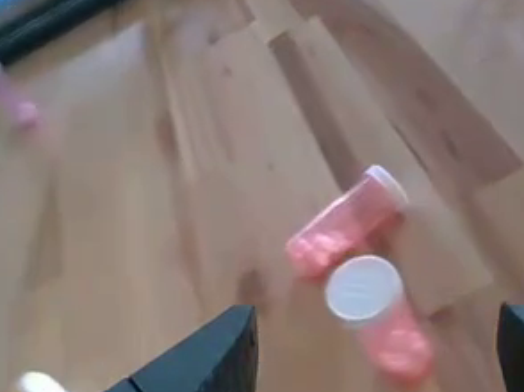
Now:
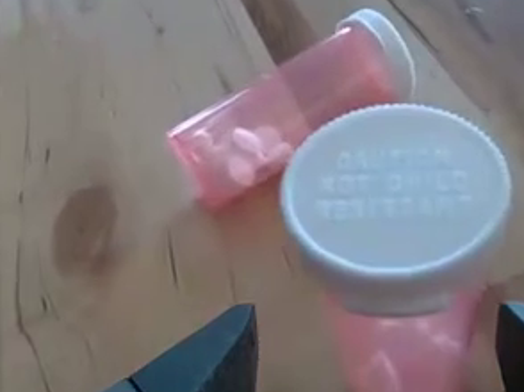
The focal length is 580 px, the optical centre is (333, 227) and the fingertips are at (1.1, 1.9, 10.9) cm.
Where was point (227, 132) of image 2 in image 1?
[314, 238]
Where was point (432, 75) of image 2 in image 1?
[423, 186]
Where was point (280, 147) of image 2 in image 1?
[343, 242]
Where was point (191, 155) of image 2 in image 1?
[297, 254]
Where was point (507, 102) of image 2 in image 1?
[463, 200]
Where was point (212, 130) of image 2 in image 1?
[307, 238]
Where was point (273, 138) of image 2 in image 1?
[339, 237]
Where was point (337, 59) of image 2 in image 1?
[365, 194]
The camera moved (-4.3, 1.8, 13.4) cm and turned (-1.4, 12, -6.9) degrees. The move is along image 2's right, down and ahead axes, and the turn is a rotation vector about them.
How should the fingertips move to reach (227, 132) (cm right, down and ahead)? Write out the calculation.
In image 1: (314, 238)
Lens distortion: small
With the camera's turn undone = (314, 238) rotated by (1.4, -12, 6.9) degrees = (190, 214)
Shift in y = 214 - 132 = 82 px
Pixels from centre = 214 - 227 = -13 px
Depth = (focal length * move down - pixels from centre * move ahead) / shift = (580 * 1.8 - (-13) * 13.4) / 82 = (1044 - (-174.2)) / 82 = 1218.2 / 82 = 14.9 cm
Right of the camera = (x - centre x) * depth / focal length = (227 - 333) * 14.9 / 580 = -2.7 cm
Down from the camera = (y - centre y) * depth / focal length = (132 - 227) * 14.9 / 580 = -2.4 cm
From the fingertips = (right, down, depth) - fingertips = (-2.7, -2.4, 14.9) - (1.1, 1.9, 10.9) = (-3.8, -4.3, 4.0) cm
Is that point where the fingertips would close? no
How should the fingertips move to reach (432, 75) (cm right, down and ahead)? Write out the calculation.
In image 1: (423, 186)
Lens distortion: small
With the camera's turn undone = (423, 186) rotated by (1.4, -12, 6.9) degrees = (306, 176)
Shift in x = 306 - 432 = -126 px
Pixels from centre = 306 - 333 = -27 px
Depth = (focal length * move right - pixels from centre * move ahead) / shift = (580 * (-4.3) - (-27) * 13.4) / (-126) = (-2494 - (-361.8)) / (-126) = -2132.2 / (-126) = 16.9 cm
Right of the camera = (x - centre x) * depth / focal length = (432 - 333) * 16.9 / 580 = 2.9 cm
Down from the camera = (y - centre y) * depth / focal length = (75 - 227) * 16.9 / 580 = -4.4 cm
From the fingertips = (right, down, depth) - fingertips = (2.9, -4.4, 16.9) - (1.1, 1.9, 10.9) = (1.8, -6.3, 6.0) cm
Is that point where the fingertips would close? no
